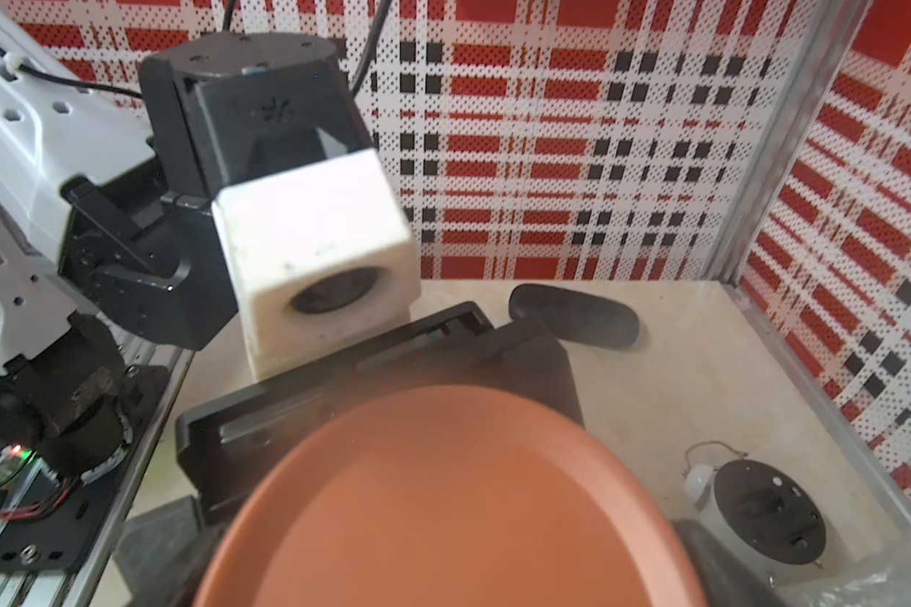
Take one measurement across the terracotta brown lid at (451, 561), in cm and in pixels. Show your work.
True size: about 8.0 cm
Edge pixels: (214, 561), (688, 561)
Size in the image = 688 - 214 = 474 px
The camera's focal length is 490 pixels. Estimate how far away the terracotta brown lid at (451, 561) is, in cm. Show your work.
Depth = focal length * true size / size in the image = 490 * 8.0 / 474 = 8.3 cm
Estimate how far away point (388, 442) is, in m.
0.093
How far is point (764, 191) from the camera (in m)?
0.676
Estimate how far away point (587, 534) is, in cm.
8.4
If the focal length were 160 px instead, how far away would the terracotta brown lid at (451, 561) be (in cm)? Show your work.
Depth = focal length * true size / size in the image = 160 * 8.0 / 474 = 2.7 cm
